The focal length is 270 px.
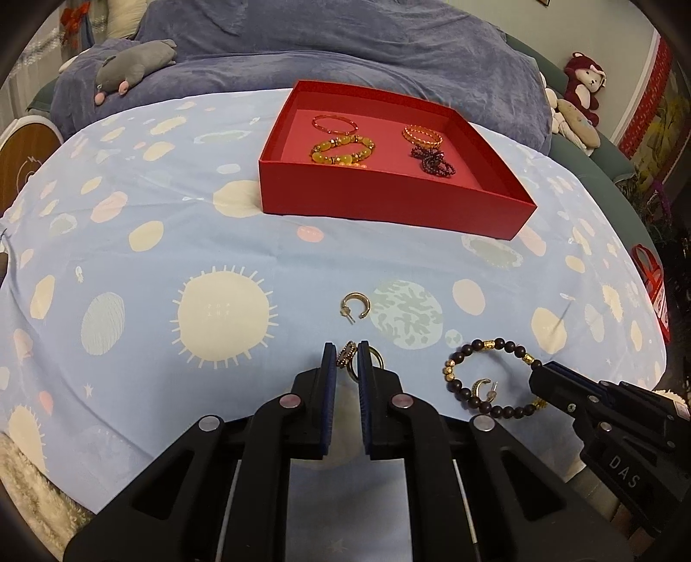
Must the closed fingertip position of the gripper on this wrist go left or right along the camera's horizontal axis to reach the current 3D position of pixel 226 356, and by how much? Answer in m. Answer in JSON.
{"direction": "left", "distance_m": 0.067}

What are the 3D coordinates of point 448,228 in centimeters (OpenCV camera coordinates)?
(9.0, -4.6, 21.8)

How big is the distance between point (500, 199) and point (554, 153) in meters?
1.216

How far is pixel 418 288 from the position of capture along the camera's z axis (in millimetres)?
182

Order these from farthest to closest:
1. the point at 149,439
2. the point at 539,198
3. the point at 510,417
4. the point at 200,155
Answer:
the point at 539,198
the point at 200,155
the point at 510,417
the point at 149,439

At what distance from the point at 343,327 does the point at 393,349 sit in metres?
0.032

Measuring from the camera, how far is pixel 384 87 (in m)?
0.718

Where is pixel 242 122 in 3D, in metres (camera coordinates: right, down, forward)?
(-0.139, -0.211, 0.290)

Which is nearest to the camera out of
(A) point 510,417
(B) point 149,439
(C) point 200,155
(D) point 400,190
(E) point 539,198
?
(B) point 149,439

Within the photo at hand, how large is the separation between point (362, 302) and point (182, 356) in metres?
0.117

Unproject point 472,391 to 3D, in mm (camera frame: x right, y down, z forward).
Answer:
(79, 69, 143)

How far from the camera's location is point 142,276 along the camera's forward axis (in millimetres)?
149

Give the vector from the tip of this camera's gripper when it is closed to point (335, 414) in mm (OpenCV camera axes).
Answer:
(-5, 35, -3)

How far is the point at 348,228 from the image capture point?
20.1cm

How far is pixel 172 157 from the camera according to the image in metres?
0.230

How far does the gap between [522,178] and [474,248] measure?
0.253 meters

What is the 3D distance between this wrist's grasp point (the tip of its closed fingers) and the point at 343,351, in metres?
0.017

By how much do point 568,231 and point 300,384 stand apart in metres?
0.409

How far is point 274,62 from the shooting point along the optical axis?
68.3 cm

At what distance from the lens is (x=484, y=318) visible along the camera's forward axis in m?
0.177

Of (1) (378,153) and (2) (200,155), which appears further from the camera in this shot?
(1) (378,153)

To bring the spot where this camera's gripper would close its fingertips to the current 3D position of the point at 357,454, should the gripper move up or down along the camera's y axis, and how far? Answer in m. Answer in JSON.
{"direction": "down", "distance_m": 0.055}

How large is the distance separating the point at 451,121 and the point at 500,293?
0.296m

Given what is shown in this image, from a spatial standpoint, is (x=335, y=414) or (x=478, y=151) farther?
(x=478, y=151)

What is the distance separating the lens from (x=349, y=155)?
0.249 metres

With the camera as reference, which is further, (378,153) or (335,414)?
(378,153)

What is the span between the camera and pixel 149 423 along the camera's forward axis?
0.101 meters
